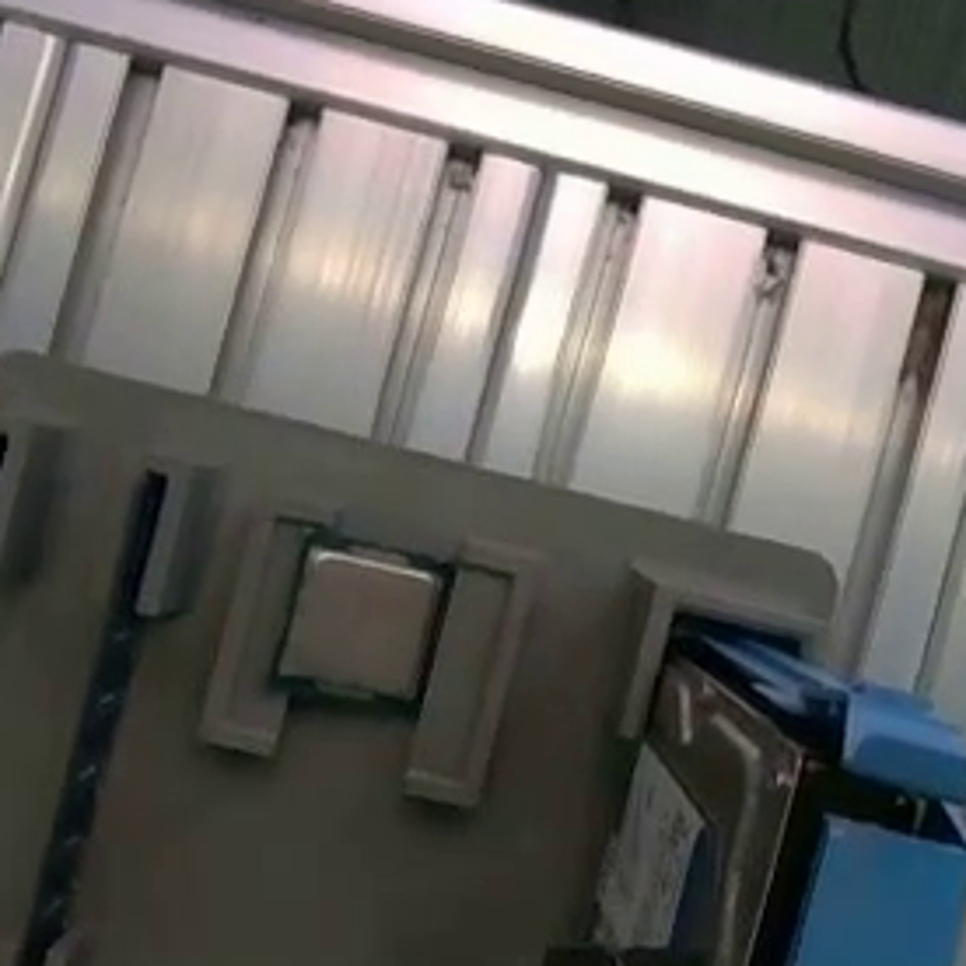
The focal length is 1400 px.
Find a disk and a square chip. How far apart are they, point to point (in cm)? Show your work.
Disk: at (691, 820), depth ≈ 22.8 cm
Square chip: at (358, 614), depth ≈ 31.5 cm
Gap in the image plane ≈ 7.0 cm
Depth gap = 31.5 - 22.8 = 8.7 cm
Straight-line distance = sqrt(gap in the image plane^2 + depth gap^2) = sqrt(7.0^2 + 8.7^2) = 11.2 cm
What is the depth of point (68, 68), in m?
0.336
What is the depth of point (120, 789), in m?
0.321
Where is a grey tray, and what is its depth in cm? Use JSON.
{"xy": [337, 911], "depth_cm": 32.1}
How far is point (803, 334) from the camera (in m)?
0.337
